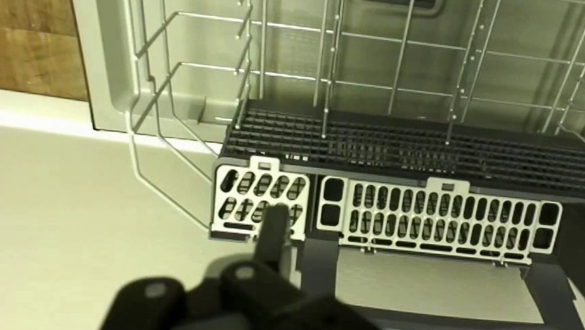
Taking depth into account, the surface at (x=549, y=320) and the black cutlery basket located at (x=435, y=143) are 0.211 m apart.
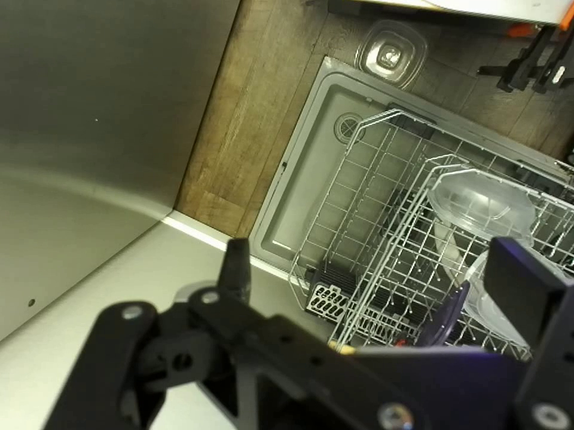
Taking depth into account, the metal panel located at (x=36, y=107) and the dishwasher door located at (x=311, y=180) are 0.739 m apart.
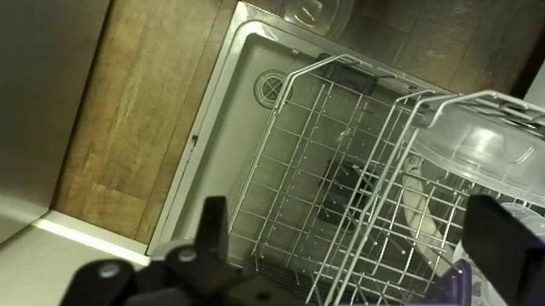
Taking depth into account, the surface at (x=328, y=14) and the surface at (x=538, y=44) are 0.512 m apart.
